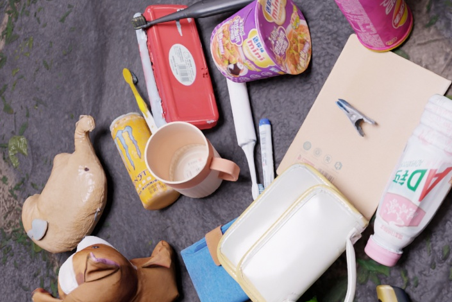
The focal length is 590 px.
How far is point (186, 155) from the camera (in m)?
0.751
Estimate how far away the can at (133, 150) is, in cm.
88.0
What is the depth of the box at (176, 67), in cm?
87.3
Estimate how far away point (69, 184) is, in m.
0.898
